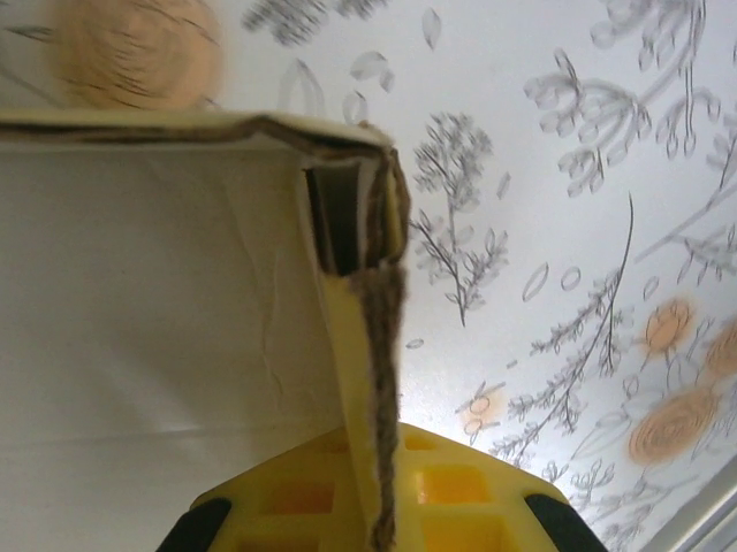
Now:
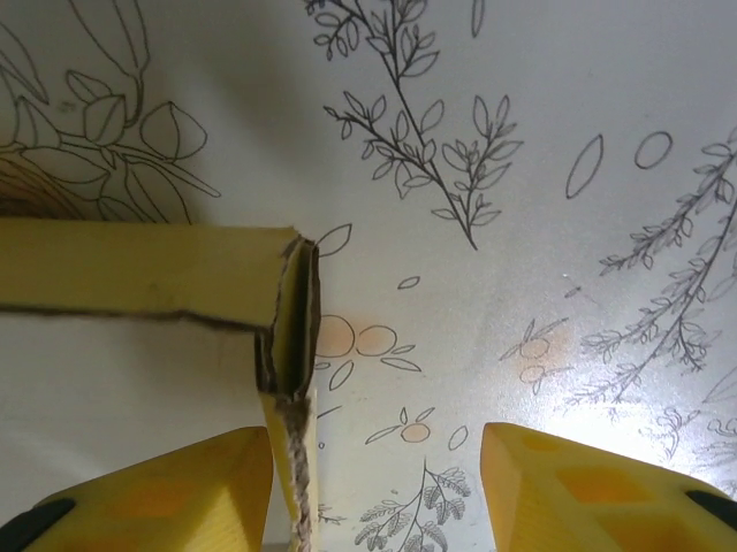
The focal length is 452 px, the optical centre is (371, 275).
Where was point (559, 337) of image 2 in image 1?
[496, 397]
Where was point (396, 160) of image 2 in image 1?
[436, 258]
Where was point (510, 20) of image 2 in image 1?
[518, 194]
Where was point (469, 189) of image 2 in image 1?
[471, 284]
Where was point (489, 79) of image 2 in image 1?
[500, 222]
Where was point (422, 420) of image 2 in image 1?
hidden
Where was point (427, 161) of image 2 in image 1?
[454, 262]
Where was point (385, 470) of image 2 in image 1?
hidden
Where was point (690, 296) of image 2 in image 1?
[575, 375]
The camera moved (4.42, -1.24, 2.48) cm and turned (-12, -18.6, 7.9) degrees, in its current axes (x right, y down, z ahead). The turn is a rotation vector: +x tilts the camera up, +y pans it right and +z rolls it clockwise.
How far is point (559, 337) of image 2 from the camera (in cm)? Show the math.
Match in image 1: (496, 397)
Lens distortion: small
Corrected for the turn = (496, 397) rotated by (12, 18.6, -7.9) degrees = (681, 279)
Shift in x = 681 - 559 = 122 px
Pixels from centre = 681 - 371 = 310 px
Depth = (focal length × move right - pixels from centre × move ahead) / shift = (452 × 4.42 - 310 × 2.48) / 122 = (1997.84 - 768.8) / 122 = 1229.04 / 122 = 10.1 cm
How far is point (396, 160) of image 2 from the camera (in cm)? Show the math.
Match in image 1: (436, 258)
Lens distortion: small
Corrected for the turn = (436, 258) rotated by (12, 18.6, -7.9) degrees = (594, 132)
Shift in x = 594 - 396 = 198 px
Pixels from centre = 594 - 371 = 223 px
Depth = (focal length × move right - pixels from centre × move ahead) / shift = (452 × 4.42 - 223 × 2.48) / 198 = (1997.84 - 553.04) / 198 = 1444.8 / 198 = 7.3 cm
